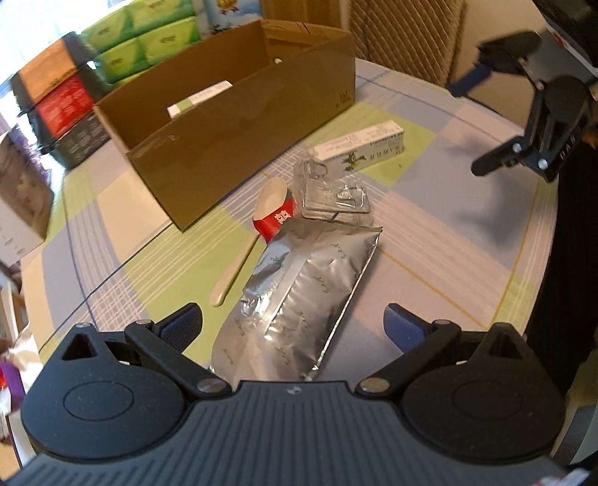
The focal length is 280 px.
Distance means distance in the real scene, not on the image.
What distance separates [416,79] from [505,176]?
0.930 ft

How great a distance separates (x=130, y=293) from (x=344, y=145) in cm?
30.2

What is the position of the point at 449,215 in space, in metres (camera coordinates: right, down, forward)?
(0.177, -0.025, 0.279)

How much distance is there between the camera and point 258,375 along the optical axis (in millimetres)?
188

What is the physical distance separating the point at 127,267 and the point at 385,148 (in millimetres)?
352

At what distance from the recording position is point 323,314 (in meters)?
0.20

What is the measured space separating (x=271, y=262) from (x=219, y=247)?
0.336ft

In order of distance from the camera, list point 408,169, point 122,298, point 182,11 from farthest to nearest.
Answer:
point 182,11 → point 408,169 → point 122,298

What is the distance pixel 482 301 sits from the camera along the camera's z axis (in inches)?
8.66

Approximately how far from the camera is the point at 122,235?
326 mm

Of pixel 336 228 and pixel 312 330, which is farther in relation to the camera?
pixel 336 228

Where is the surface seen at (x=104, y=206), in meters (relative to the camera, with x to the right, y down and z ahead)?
(-0.296, -0.048, 0.362)

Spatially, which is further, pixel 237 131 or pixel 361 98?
pixel 361 98

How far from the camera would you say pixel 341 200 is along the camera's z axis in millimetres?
272

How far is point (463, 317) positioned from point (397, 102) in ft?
1.18

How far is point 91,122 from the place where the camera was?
404 mm

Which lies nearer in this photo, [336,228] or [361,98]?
[336,228]

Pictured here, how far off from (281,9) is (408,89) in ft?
1.88

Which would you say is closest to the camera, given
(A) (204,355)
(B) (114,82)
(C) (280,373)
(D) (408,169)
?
(C) (280,373)

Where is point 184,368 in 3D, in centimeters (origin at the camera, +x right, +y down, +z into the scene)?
(-3.0, 3.6, 6.6)

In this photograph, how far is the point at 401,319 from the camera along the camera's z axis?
0.11m

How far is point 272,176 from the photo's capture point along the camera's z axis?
347mm

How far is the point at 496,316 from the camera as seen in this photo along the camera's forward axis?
20.8 centimetres
